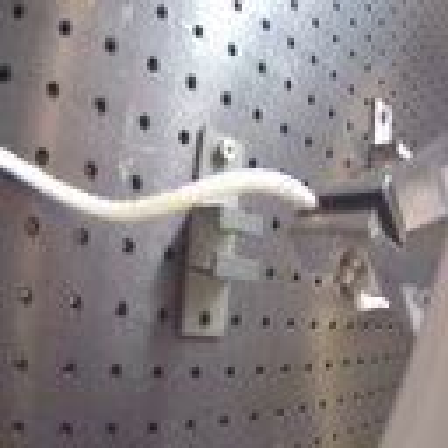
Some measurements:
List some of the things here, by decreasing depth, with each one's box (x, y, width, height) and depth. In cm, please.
- gray metal bracket: [368, 98, 45, 70]; 30.3 cm
- gray metal bracket: [182, 130, 80, 206]; 18.2 cm

